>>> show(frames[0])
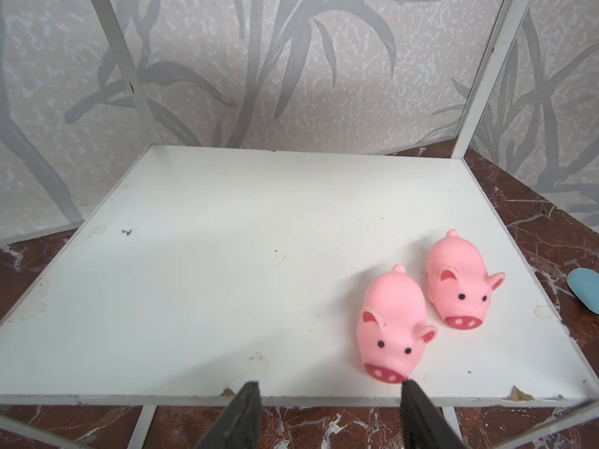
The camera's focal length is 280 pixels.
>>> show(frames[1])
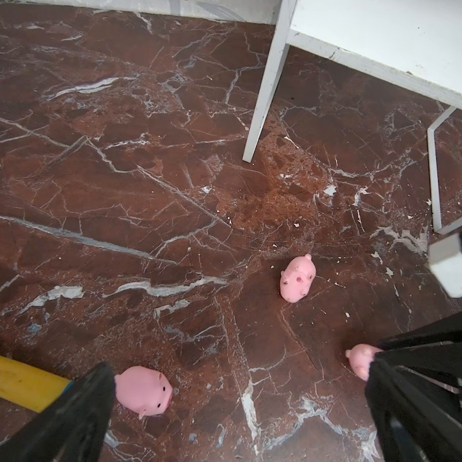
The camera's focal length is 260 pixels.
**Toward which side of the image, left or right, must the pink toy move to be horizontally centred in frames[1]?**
right

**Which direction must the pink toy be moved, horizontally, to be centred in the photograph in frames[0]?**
left

